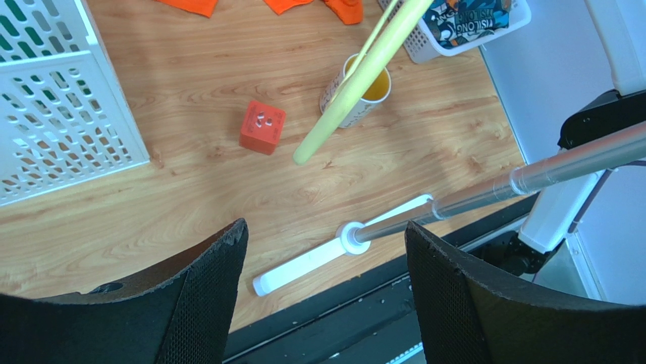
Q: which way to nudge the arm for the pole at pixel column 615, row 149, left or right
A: Right.
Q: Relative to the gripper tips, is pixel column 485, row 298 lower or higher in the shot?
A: Lower.
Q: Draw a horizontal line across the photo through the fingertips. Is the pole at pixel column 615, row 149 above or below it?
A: Above.
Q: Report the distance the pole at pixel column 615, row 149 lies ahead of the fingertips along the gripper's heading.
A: 6cm.
